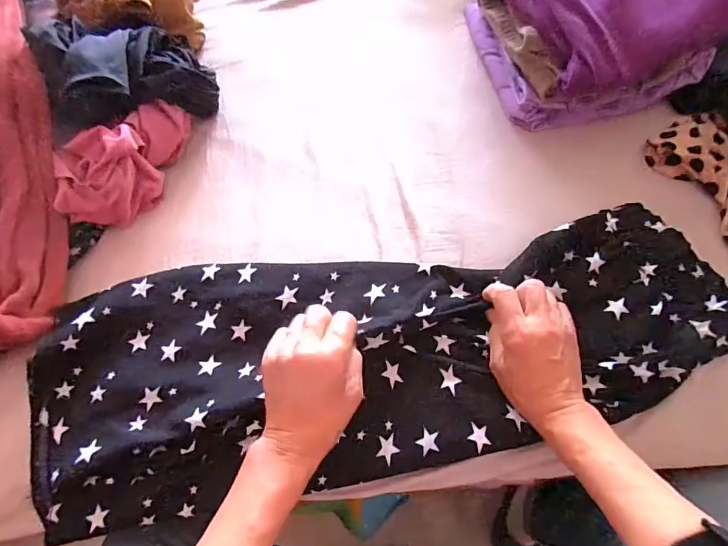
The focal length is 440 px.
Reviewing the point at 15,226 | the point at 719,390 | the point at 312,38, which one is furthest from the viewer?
the point at 312,38

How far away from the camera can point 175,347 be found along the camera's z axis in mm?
472

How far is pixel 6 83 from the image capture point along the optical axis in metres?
0.532

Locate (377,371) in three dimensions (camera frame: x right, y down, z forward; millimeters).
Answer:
(14, 100, 439)

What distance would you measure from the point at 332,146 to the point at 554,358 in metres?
0.385

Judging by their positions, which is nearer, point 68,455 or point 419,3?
point 68,455

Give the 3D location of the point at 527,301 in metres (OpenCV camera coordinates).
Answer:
(0.155, 0.027, 0.410)

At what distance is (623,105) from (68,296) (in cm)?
71.5

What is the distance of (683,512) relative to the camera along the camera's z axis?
0.284m

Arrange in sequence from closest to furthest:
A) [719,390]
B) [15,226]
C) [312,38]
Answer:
[719,390], [15,226], [312,38]

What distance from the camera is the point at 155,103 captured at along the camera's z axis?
573mm

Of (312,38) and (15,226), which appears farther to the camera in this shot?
(312,38)

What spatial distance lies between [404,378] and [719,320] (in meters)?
0.294

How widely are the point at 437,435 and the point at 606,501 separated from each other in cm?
14.2

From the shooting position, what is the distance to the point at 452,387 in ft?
1.378

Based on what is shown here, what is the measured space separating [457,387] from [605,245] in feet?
0.703

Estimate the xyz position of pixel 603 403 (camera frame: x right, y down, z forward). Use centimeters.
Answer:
(22.4, 12.2, 40.5)

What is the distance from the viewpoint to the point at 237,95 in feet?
2.147

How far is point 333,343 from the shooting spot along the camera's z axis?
35.8cm

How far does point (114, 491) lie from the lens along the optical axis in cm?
42.8

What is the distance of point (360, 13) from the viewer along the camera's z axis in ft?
2.362

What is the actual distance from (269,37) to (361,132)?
270 mm
